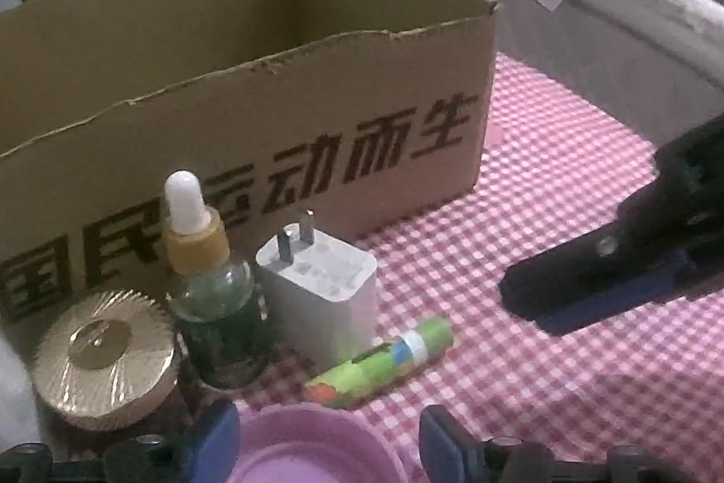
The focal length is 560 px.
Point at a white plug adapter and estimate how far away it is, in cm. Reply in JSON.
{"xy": [321, 286], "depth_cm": 20.0}
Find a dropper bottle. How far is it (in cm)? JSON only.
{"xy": [209, 301], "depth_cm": 18.7}
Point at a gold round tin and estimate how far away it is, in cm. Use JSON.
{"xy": [105, 368], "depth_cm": 18.2}
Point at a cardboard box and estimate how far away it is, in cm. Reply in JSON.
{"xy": [209, 108], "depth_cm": 18.7}
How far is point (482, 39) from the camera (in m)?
0.232
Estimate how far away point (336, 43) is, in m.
0.196
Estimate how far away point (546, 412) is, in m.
0.211
